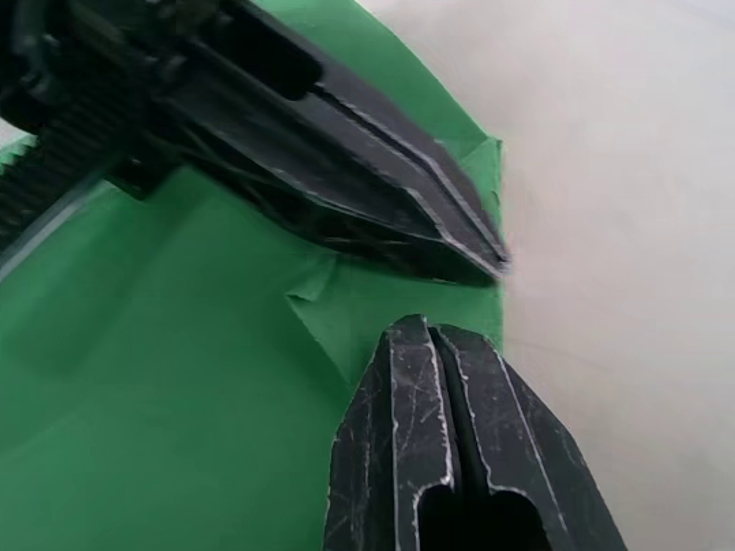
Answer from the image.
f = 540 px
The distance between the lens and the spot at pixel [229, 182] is 103 mm.
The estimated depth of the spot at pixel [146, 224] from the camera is 117 mm.
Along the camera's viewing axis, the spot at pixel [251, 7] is 104 mm out.
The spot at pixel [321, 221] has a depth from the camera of 99 mm.
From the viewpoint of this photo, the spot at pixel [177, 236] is 115 mm away.
